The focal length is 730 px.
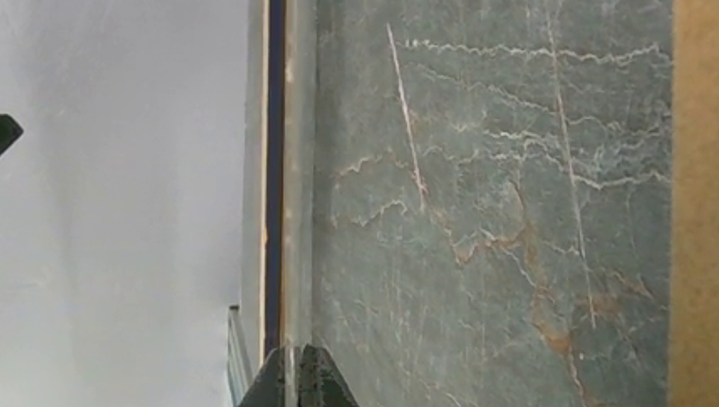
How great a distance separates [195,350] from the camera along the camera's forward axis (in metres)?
0.76

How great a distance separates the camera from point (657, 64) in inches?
4.80

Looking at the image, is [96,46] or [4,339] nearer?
[96,46]

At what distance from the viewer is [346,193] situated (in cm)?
30.3

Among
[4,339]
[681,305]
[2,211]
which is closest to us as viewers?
[681,305]

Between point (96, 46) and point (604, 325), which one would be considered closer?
point (604, 325)

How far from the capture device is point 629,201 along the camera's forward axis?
127 mm

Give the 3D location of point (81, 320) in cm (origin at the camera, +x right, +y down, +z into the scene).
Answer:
(-28.6, 12.0, 71.7)

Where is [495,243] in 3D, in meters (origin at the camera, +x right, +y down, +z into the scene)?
(0.032, 0.010, 0.175)

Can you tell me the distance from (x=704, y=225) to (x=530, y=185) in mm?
76

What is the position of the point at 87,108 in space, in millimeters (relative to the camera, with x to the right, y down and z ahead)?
(-243, -85, 641)

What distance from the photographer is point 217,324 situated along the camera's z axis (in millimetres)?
760

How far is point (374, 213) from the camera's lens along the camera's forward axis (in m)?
0.27

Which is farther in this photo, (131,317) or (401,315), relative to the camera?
(131,317)

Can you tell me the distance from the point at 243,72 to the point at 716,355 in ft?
2.02

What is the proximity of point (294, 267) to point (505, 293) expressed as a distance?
0.24 m

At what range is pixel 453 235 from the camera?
19.8 centimetres

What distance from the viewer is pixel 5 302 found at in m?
0.69

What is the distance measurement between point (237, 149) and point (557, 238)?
567 millimetres

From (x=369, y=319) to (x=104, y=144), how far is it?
0.46m

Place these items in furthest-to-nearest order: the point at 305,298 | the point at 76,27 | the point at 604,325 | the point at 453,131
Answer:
the point at 76,27 > the point at 305,298 > the point at 453,131 > the point at 604,325

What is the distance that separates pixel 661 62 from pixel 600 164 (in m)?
0.02

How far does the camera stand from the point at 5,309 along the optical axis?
0.69 meters
